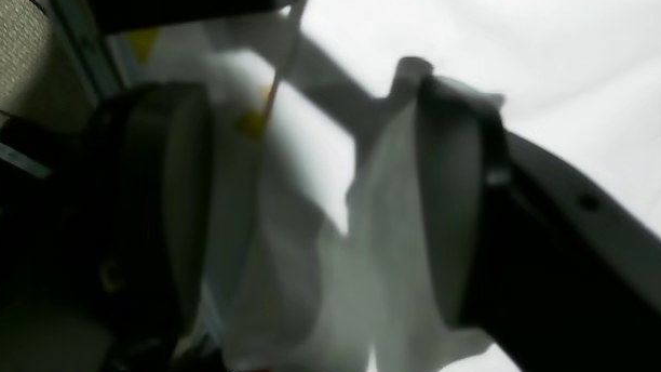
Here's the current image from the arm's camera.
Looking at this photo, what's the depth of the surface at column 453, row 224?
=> 93 mm
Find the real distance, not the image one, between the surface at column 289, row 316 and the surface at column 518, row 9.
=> 82 mm
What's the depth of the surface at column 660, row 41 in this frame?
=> 137 mm
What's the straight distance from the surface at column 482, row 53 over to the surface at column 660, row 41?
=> 46 mm
